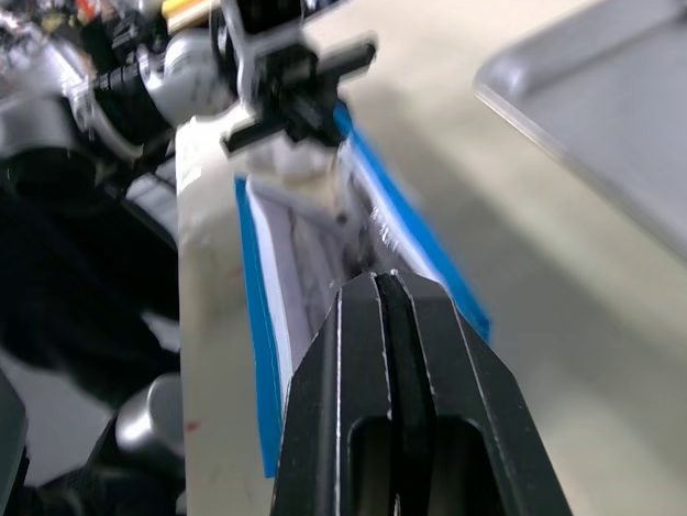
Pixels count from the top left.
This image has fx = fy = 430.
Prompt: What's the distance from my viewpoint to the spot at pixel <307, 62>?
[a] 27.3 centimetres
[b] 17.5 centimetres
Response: [a]

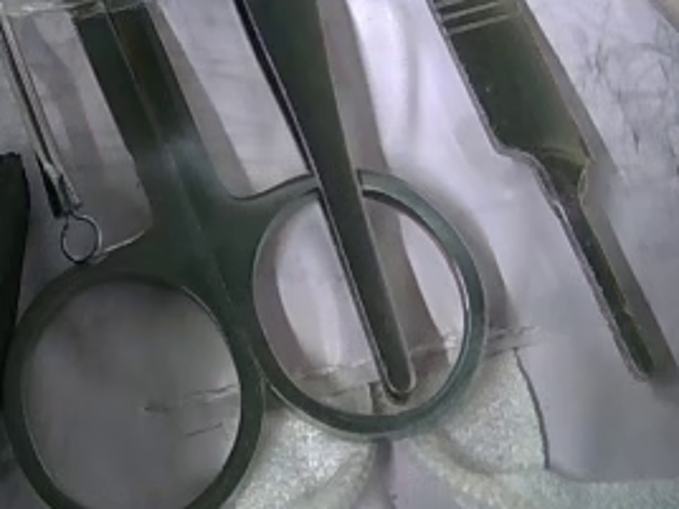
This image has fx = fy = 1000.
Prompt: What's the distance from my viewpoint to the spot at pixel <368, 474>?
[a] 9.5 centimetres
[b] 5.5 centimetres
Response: [a]

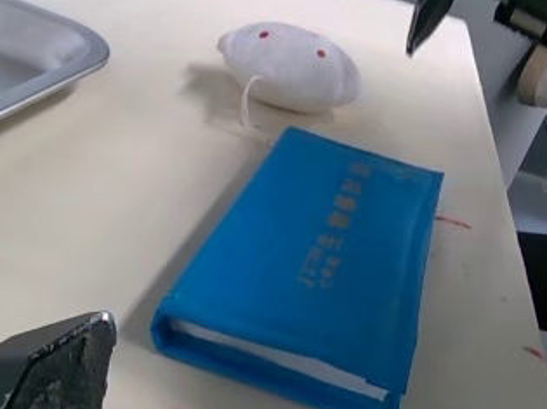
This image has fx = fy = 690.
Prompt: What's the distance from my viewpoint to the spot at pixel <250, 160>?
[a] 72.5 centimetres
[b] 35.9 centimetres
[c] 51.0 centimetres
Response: [b]

